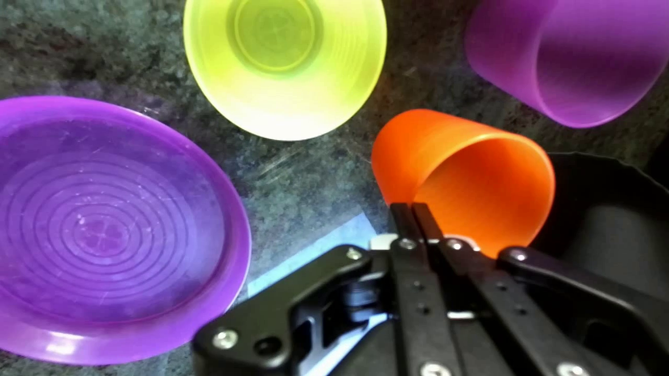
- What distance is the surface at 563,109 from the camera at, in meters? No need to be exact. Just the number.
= 0.20
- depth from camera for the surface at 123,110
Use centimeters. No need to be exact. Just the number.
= 20
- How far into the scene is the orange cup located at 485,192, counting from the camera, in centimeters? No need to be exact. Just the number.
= 22
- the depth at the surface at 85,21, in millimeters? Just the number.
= 199
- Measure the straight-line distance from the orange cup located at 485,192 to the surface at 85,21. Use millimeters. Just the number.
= 232
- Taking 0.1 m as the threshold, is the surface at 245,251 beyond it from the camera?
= Yes.
